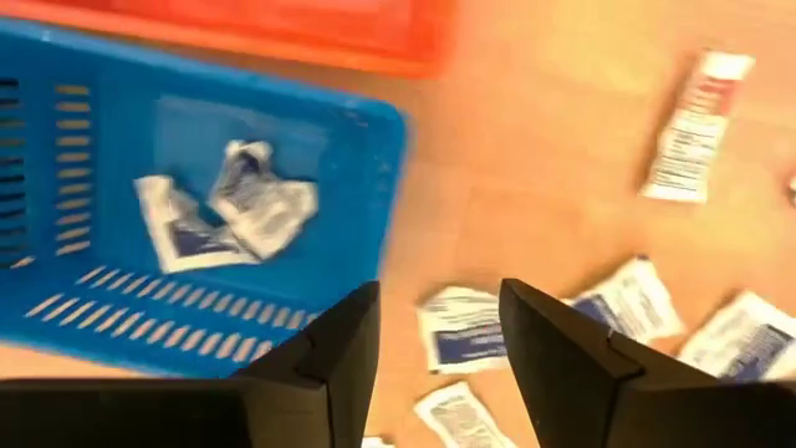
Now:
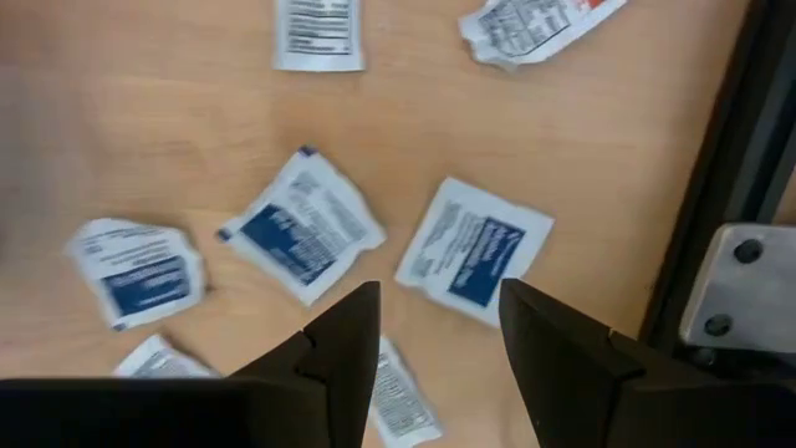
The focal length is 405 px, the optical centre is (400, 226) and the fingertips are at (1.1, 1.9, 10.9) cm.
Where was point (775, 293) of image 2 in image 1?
out of view
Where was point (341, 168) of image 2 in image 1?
[660, 274]
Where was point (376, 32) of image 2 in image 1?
[719, 176]
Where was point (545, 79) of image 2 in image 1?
out of view
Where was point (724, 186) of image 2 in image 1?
out of view
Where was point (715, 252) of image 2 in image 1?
out of view
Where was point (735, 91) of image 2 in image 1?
out of view
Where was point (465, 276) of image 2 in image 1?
[734, 368]
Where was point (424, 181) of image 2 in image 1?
[723, 290]
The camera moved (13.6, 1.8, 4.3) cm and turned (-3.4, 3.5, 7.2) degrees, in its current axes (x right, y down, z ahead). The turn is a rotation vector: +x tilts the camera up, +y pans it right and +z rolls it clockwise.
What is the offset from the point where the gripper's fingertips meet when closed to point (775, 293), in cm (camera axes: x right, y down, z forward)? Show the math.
Same point in image 1: out of view, so can't triangulate
Estimated depth: about 14.9 cm
Right of the camera: about 14.0 cm
Down from the camera: about 2.5 cm
From the fingertips = (right, down, depth) - fingertips = (14.0, 2.5, 14.9) - (1.1, 1.9, 10.9) = (12.9, 0.6, 4.0) cm
Between the fingers? no
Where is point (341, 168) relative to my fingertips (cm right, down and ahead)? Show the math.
Same point in image 1: (660, 274)
Lens distortion: small
With the camera's turn undone = (660, 274) rotated by (3.4, -3.5, -7.2) degrees = (628, 218)
Disparity in x = 628 - 341 = 287 px
Pixels from centre = 628 - 400 = 228 px
Depth = (focal length * move right - pixels from centre * move ahead) / disparity = (405 * 13.6 - 228 * 4.3) / 287 = (5508 - 980.4) / 287 = 4527.6 / 287 = 15.8 cm
Right of the camera = (x - centre x) * depth / focal length = (341 - 400) * 15.8 / 405 = -2.3 cm
Down from the camera = (y - centre y) * depth / focal length = (168 - 226) * 15.8 / 405 = -2.3 cm
From the fingertips = (right, down, depth) - fingertips = (-2.3, -2.3, 15.8) - (1.1, 1.9, 10.9) = (-3.4, -4.2, 4.9) cm
Between the fingers? no
